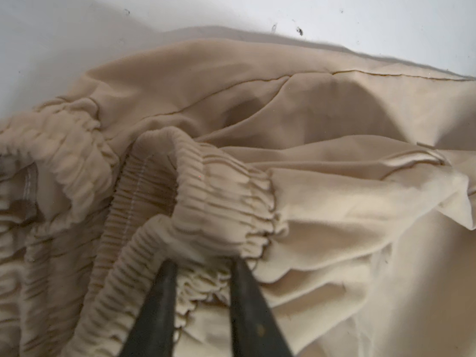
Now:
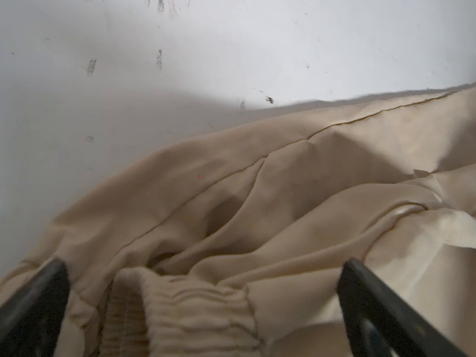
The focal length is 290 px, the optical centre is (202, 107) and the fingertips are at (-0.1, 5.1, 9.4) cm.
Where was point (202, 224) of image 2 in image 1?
[220, 119]
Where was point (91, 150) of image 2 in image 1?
[126, 23]
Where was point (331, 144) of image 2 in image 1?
[350, 88]
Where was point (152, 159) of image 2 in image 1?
[185, 46]
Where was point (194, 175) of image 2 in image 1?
[220, 72]
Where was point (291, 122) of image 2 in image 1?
[318, 55]
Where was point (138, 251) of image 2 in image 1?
[162, 121]
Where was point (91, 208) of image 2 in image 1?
[122, 74]
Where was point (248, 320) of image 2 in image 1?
[268, 196]
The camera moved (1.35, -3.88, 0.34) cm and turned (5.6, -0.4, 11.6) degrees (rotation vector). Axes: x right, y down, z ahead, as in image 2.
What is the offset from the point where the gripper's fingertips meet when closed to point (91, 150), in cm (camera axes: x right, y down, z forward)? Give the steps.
Match in image 1: (126, 23)
Lens distortion: small, but non-square pixels can throw off triangulation
Estimated depth ≈ 15.4 cm
Right of the camera ≈ -5.9 cm
Down from the camera ≈ 2.1 cm
Offset = (right, down, depth) - fingertips = (-5.9, 2.1, 15.4) - (-0.1, 5.1, 9.4) = (-5.8, -3.0, 6.0) cm
Between the fingers? no
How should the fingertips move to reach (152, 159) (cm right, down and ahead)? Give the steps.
Match in image 1: (185, 46)
Lens distortion: small, but non-square pixels can throw off triangulation
Estimated depth ≈ 15.6 cm
Right of the camera ≈ -2.7 cm
Down from the camera ≈ 2.6 cm
Offset = (right, down, depth) - fingertips = (-2.7, 2.6, 15.6) - (-0.1, 5.1, 9.4) = (-2.6, -2.5, 6.2) cm
Between the fingers? no
